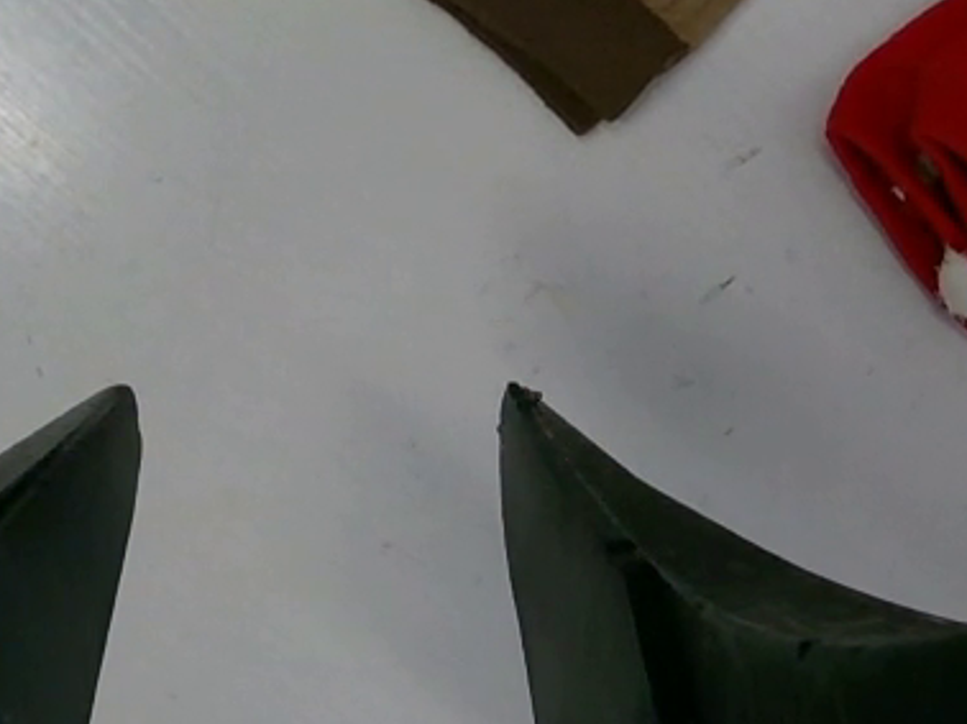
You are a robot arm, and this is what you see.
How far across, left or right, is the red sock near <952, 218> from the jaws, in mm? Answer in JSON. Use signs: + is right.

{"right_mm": 160}

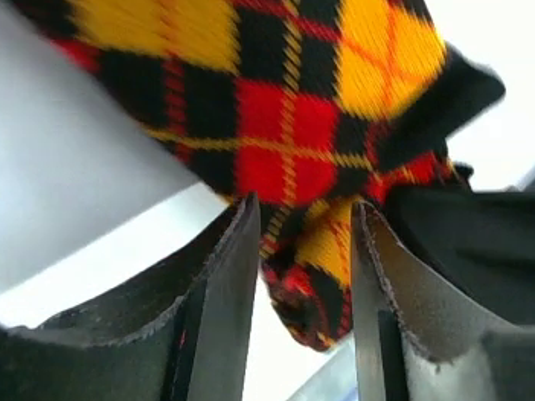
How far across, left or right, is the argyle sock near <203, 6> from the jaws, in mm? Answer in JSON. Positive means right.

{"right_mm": -19}

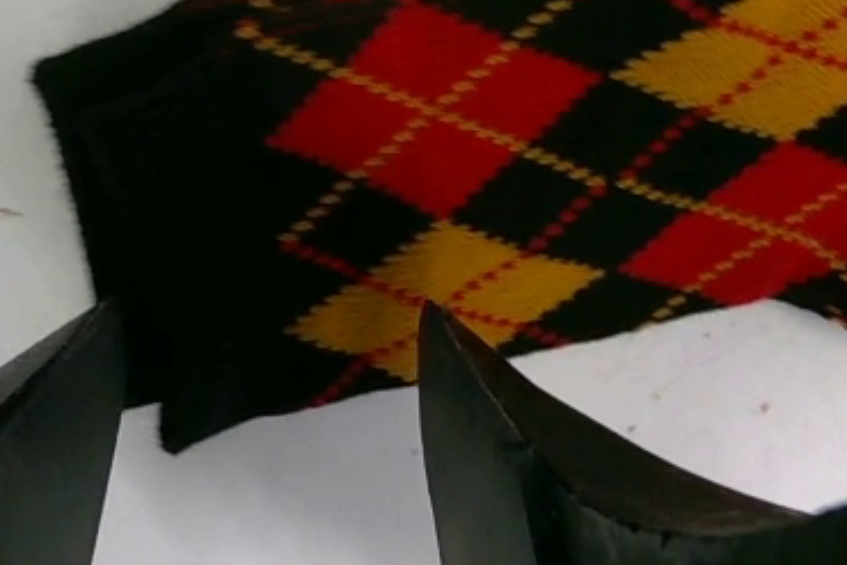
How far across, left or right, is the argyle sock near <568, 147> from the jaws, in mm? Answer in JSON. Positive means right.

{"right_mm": 52}

